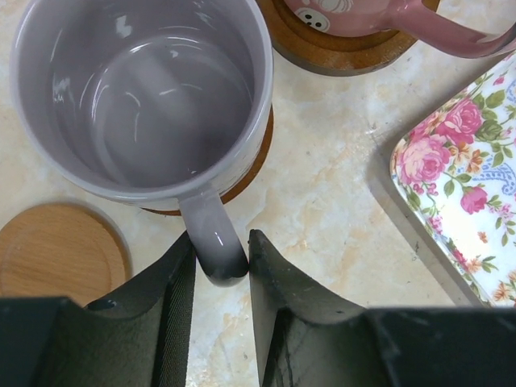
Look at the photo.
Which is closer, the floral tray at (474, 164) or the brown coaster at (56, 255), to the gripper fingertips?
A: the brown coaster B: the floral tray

A: the brown coaster

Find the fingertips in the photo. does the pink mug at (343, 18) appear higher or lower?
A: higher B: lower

A: higher

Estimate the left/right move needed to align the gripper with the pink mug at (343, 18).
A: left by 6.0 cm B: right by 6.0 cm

B: right by 6.0 cm

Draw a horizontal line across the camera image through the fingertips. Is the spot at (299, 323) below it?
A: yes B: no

A: yes

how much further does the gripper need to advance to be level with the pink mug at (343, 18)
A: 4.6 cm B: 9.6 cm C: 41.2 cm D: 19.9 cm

B: 9.6 cm

